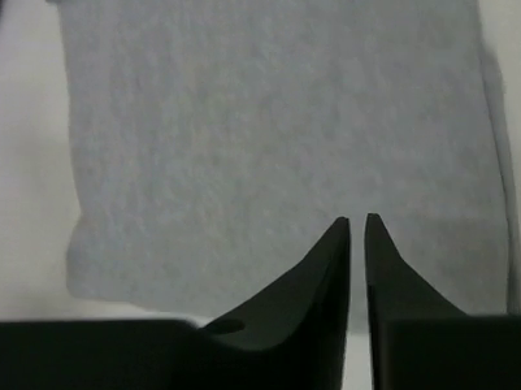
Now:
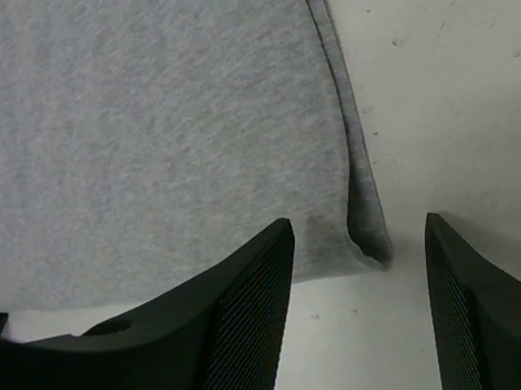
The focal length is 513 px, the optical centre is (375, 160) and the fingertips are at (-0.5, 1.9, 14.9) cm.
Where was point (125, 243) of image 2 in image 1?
[257, 270]
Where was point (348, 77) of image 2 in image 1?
[514, 190]
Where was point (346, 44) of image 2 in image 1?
[517, 165]
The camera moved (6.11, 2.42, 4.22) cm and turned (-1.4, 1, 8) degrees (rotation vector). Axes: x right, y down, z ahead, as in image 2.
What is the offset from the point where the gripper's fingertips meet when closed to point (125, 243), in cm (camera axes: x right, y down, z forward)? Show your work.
Same point in image 1: (257, 270)
Lens distortion: small
Without the rotation = (257, 270) rotated by (1.4, -1, -8) degrees = (264, 273)
Disparity in x = 264 - 125 = 139 px
Pixels from centre = 264 - 375 = -111 px
Depth = (focal length × move right - pixels from centre × move ahead) / disparity = (513 × 6.11 - (-111) × 4.22) / 139 = (3134.43 - (-468.42)) / 139 = 3602.85 / 139 = 25.9 cm
Right of the camera = (x - centre x) × depth / focal length = (125 - 375) × 25.9 / 513 = -12.6 cm
Down from the camera = (y - centre y) × depth / focal length = (243 - 160) × 25.9 / 513 = 4.2 cm
From the fingertips = (right, down, depth) - fingertips = (-12.6, 4.2, 25.9) - (-0.5, 1.9, 14.9) = (-12.1, 2.3, 11.0) cm
Between the fingers? no
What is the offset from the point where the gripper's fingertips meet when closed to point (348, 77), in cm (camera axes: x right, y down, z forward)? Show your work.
Same point in image 1: (514, 190)
Lens distortion: small
Without the rotation = (514, 190) rotated by (1.4, -1, -8) degrees = (506, 158)
Disparity in x = 506 - 348 = 158 px
Pixels from centre = 506 - 375 = 131 px
Depth = (focal length × move right - pixels from centre × move ahead) / disparity = (513 × 6.11 - 131 × 4.22) / 158 = (3134.43 - 552.82) / 158 = 2581.61 / 158 = 16.3 cm
Right of the camera = (x - centre x) × depth / focal length = (348 - 375) × 16.3 / 513 = -0.9 cm
Down from the camera = (y - centre y) × depth / focal length = (77 - 160) × 16.3 / 513 = -2.6 cm
From the fingertips = (right, down, depth) - fingertips = (-0.9, -2.6, 16.3) - (-0.5, 1.9, 14.9) = (-0.4, -4.5, 1.4) cm
Between the fingers? no
